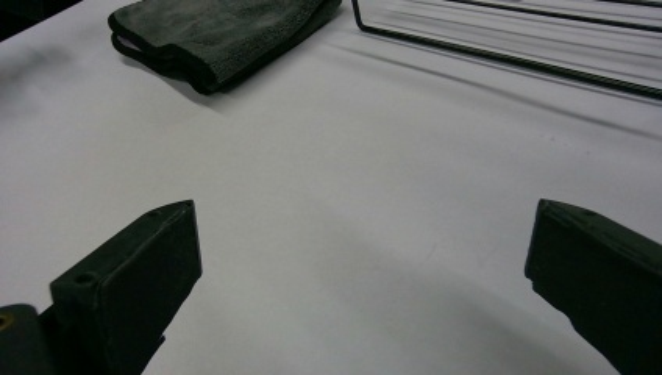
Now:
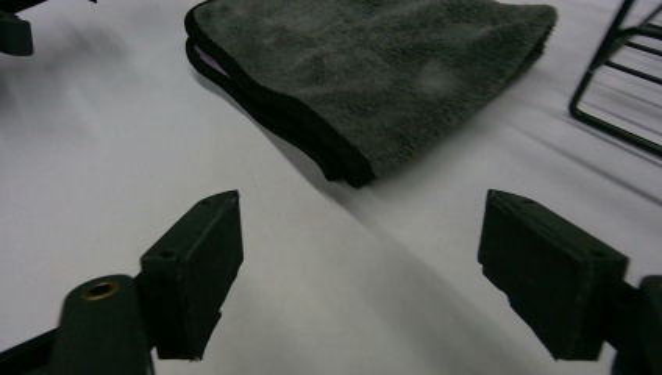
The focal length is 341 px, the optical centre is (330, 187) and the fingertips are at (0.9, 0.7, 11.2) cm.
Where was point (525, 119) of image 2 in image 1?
[333, 38]
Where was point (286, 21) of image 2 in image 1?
[180, 9]
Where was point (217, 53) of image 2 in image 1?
[131, 36]
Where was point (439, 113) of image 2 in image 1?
[259, 35]
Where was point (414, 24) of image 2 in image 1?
out of view
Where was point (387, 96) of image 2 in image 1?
[230, 32]
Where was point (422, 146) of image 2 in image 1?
[247, 54]
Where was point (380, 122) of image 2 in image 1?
[221, 46]
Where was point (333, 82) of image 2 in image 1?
[200, 33]
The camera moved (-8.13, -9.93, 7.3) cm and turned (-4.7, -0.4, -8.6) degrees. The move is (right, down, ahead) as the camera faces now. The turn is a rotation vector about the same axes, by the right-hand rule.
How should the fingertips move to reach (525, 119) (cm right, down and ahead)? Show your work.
Match in image 1: (333, 38)
Lens distortion: small
Without the rotation = (333, 38) rotated by (4.7, 0.4, 8.6) degrees = (361, 6)
Disparity in x = 361 − 525 = -164 px
Pixels from centre = 361 − 330 = 31 px
Depth = (focal length × move right − pixels from centre × move ahead) / disparity = (341 × (-8.13) − 31 × 7.3) / (-164) = (-2772.33 − 226.3) / (-164) = -2998.63 / (-164) = 18.3 cm
Right of the camera = (x − centre x) × depth / focal length = (525 − 330) × 18.3 / 341 = 10.5 cm
Down from the camera = (y − centre y) × depth / focal length = (119 − 187) × 18.3 / 341 = -3.6 cm
From the fingertips = (right, down, depth) − fingertips = (10.5, -3.6, 18.3) − (0.9, 0.7, 11.2) = (9.6, -4.3, 7.1) cm
Would the fingertips close on that exact spot? no
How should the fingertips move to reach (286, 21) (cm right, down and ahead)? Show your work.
Match in image 1: (180, 9)
Lens distortion: small
Without the rotation = (180, 9) rotated by (4.7, 0.4, 8.6) degrees = (207, -49)
Disparity in x = 207 − 286 = -79 px
Pixels from centre = 207 − 330 = -123 px
Depth = (focal length × move right − pixels from centre × move ahead) / disparity = (341 × (-8.13) − (-123) × 7.3) / (-79) = (-2772.33 − (-897.9)) / (-79) = -1874.43 / (-79) = 23.7 cm
Right of the camera = (x − centre x) × depth / focal length = (286 − 330) × 23.7 / 341 = -3.1 cm
Down from the camera = (y − centre y) × depth / focal length = (21 − 187) × 23.7 / 341 = -11.5 cm
From the fingertips = (right, down, depth) − fingertips = (-3.1, -11.5, 23.7) − (0.9, 0.7, 11.2) = (-4.0, -12.2, 12.5) cm
Would the fingertips close on that exact spot? no
